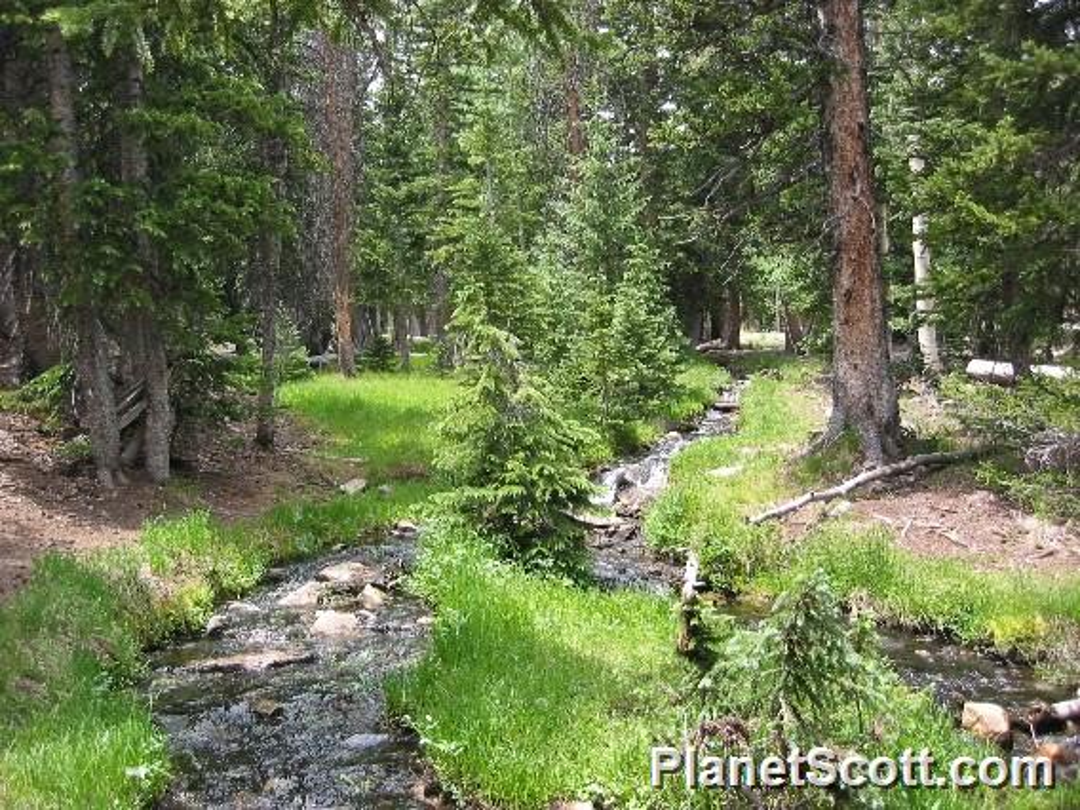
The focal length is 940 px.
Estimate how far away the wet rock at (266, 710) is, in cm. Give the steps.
Opposite edges: (250, 709), (283, 709)
Physical span ~ 28.8 cm
Span in the image = 283 - 250 = 33 px
Depth = focal length * physical span / span in the image = 940 * 28.8 / 33 = 820.4 cm
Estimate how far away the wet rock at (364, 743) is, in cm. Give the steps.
Opposite edges: (342, 744), (391, 740)
Physical span ~ 39.2 cm
Span in the image = sqrt((391 - 342)**2 + (744 - 740)**2) = 49 px
Depth = focal length * physical span / span in the image = 940 * 39.2 / 49 = 752.0 cm
